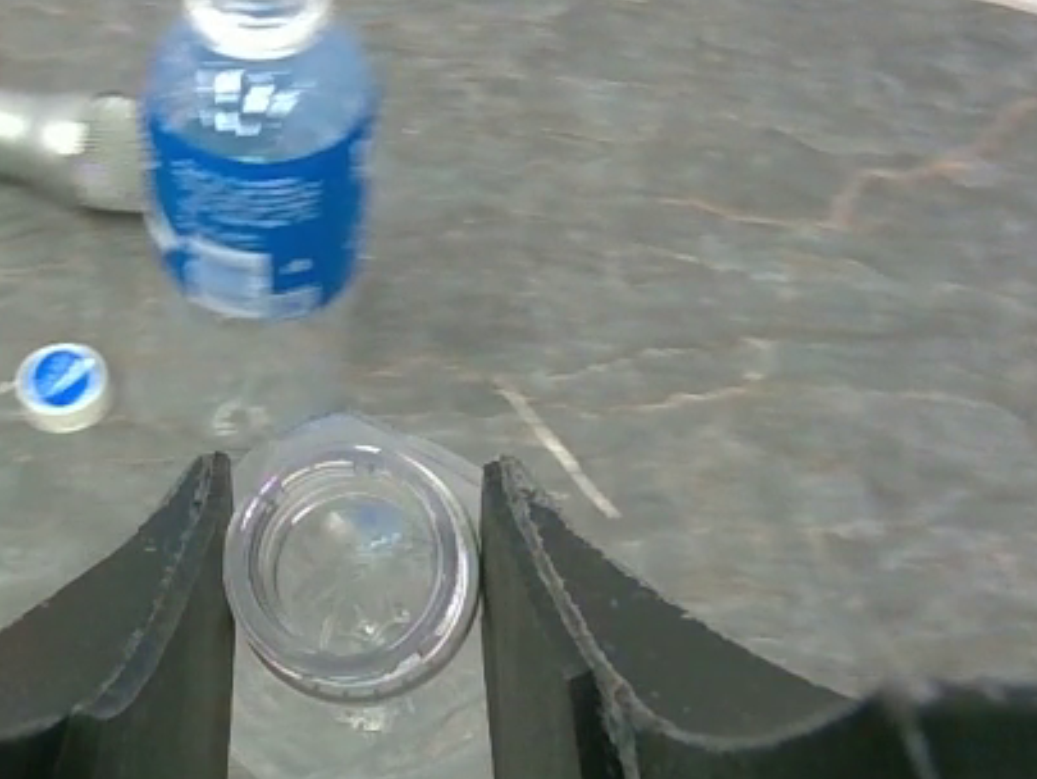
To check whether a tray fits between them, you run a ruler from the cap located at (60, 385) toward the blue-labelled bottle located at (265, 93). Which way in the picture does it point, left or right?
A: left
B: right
B
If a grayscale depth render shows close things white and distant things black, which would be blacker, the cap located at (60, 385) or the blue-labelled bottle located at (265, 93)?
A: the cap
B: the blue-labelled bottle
A
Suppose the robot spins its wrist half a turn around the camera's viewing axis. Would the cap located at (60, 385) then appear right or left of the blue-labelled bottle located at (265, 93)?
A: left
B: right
B
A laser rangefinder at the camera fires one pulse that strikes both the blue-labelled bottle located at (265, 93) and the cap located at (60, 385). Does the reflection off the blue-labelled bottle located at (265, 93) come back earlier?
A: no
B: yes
B
